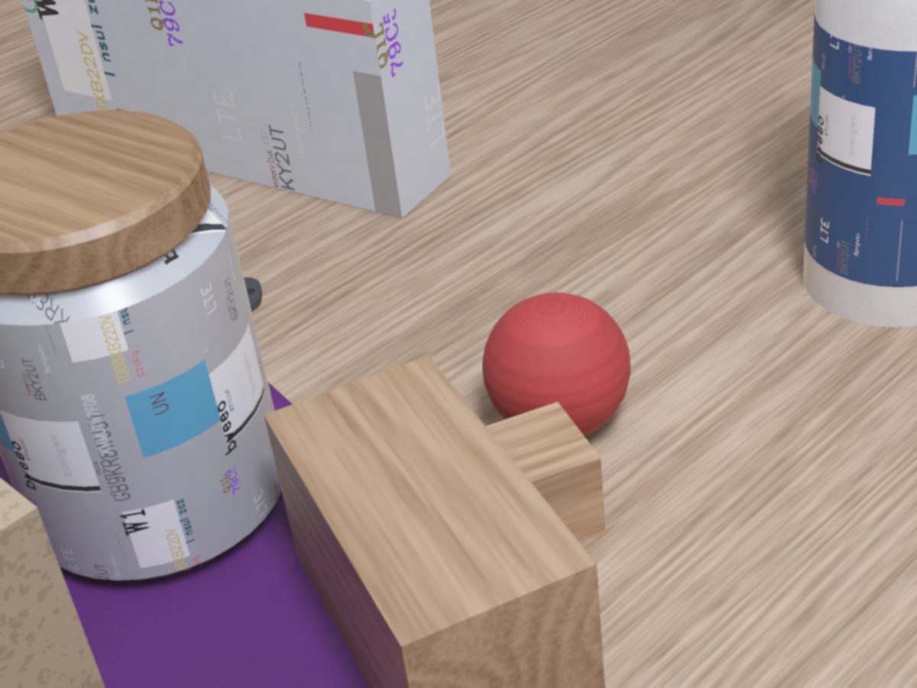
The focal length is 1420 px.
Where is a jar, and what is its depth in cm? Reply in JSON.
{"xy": [127, 348], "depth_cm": 33.9}
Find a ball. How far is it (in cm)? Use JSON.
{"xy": [557, 359], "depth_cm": 39.0}
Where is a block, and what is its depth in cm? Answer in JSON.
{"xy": [433, 540], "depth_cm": 31.7}
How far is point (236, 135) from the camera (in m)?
0.553
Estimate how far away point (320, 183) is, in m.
0.542
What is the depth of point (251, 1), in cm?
50.9
